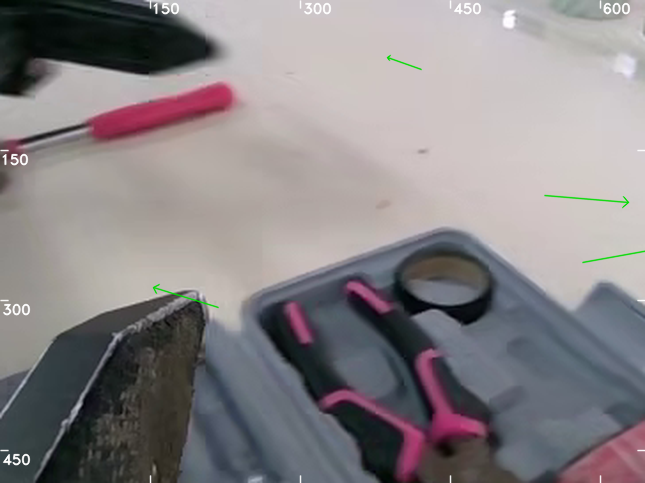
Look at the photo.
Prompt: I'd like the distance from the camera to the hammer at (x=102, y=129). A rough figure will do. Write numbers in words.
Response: forty-five centimetres

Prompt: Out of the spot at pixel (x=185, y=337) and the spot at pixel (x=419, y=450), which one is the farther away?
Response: the spot at pixel (x=419, y=450)

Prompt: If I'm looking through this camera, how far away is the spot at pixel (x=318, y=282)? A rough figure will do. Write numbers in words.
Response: thirty centimetres

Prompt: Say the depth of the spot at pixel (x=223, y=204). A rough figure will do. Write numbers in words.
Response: thirty-nine centimetres

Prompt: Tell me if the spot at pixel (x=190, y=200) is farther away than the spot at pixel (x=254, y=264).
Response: yes

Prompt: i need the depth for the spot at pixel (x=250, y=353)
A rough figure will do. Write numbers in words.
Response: twenty-seven centimetres

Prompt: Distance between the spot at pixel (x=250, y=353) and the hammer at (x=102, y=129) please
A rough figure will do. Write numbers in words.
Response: twenty-four centimetres

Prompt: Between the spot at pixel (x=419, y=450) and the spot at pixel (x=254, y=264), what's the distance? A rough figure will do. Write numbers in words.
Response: fourteen centimetres

